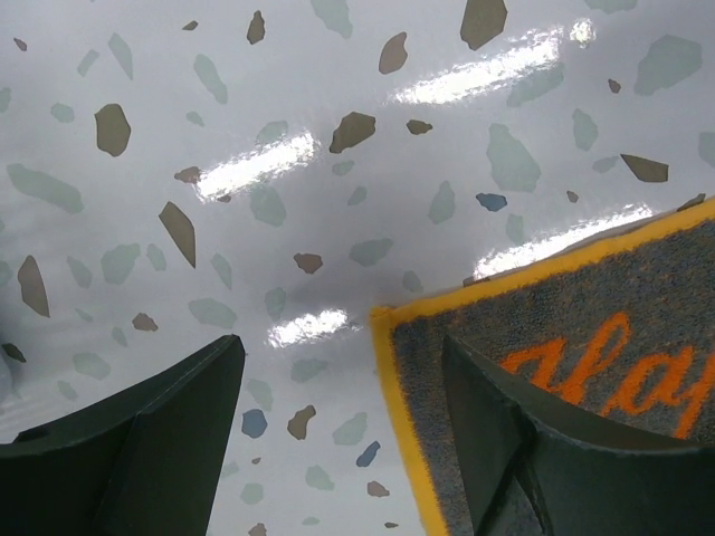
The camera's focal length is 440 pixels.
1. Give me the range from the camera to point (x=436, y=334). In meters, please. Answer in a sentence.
The range from the camera to point (x=436, y=334) is 0.177 m.
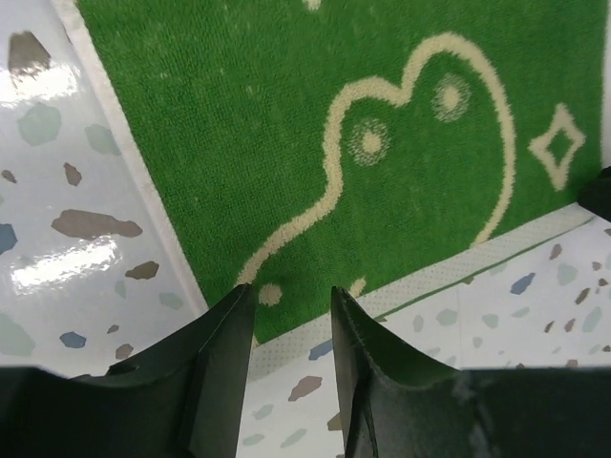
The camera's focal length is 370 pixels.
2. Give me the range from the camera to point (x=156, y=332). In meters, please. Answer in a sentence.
The range from the camera to point (x=156, y=332) is 0.168 m.
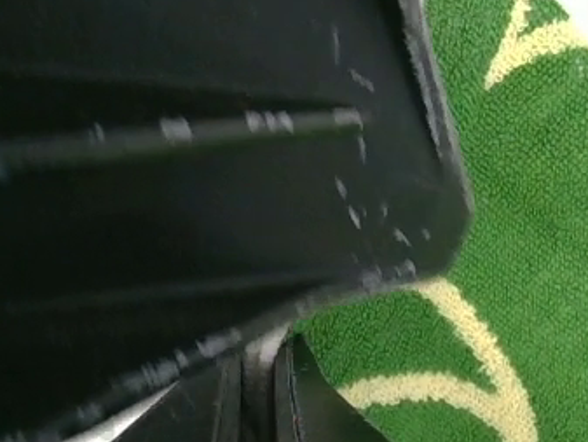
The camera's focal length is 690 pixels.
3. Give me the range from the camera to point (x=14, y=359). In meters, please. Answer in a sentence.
The range from the camera to point (x=14, y=359) is 0.057 m.
